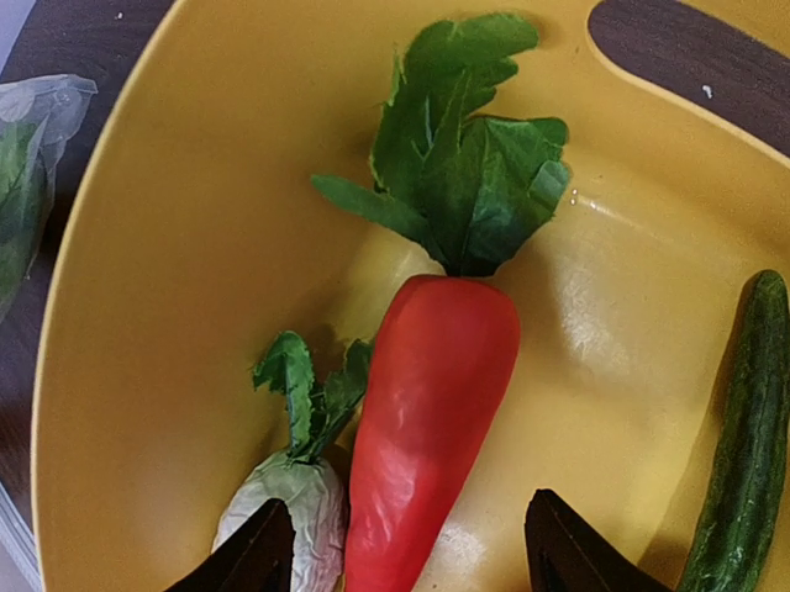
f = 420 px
> Scanning this image left to right, as in English, would you reach the cucumber before or after the centre?
(A) after
(B) before
A
> Splitting the photo into two halves along a vertical line through the gripper, is the cucumber found in the right or left part?
(A) left
(B) right
B
